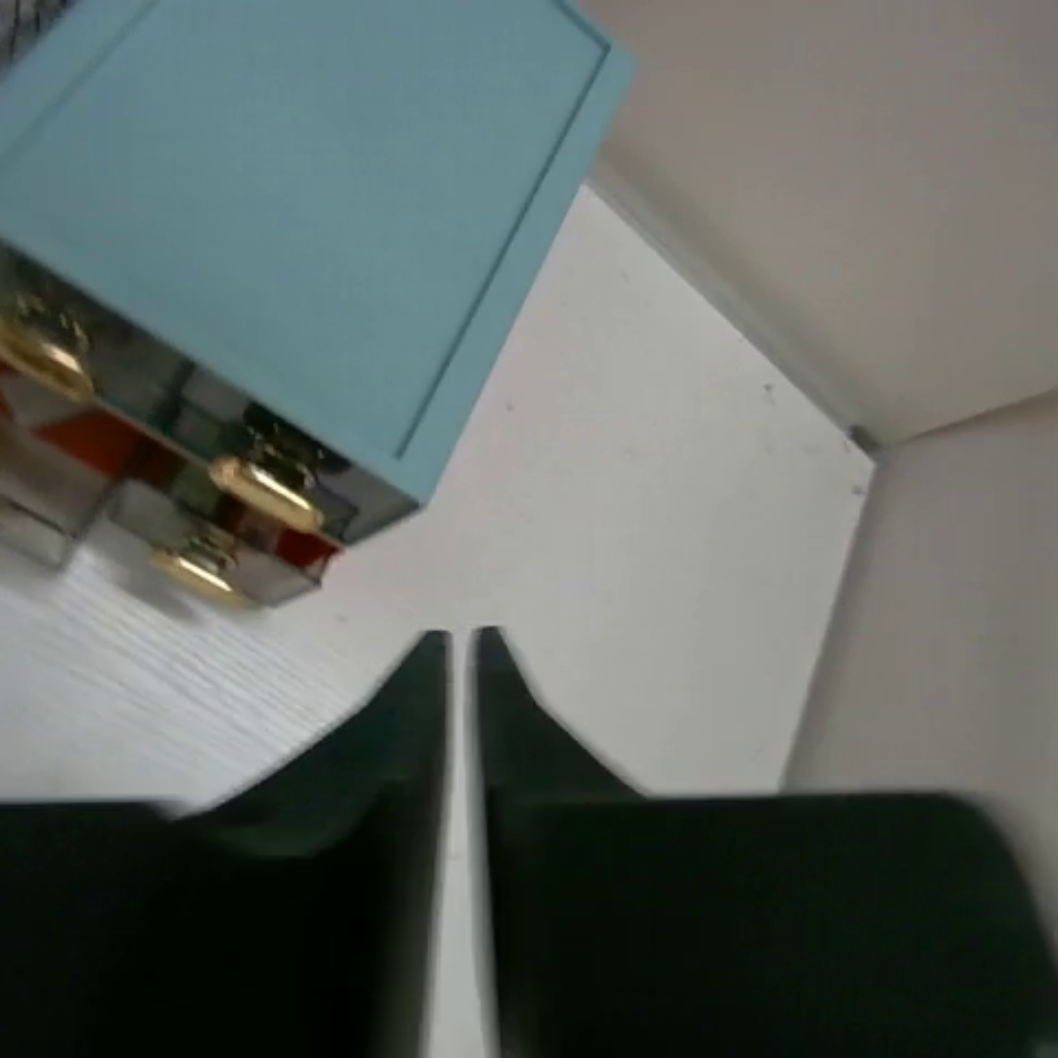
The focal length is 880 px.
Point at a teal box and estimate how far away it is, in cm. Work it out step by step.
Position in the image: (261, 221)
Edge pixels: (18, 66), (519, 307)
Size in the image = √((519 - 18)² + (307 - 66)²) = 556 px
Physical size ≈ 16.3 cm
Depth = focal length × physical size / size in the image = 880 × 16.3 / 556 = 25.8 cm
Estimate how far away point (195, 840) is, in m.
0.03
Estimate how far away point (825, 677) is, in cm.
55.4
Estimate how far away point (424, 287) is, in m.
0.29
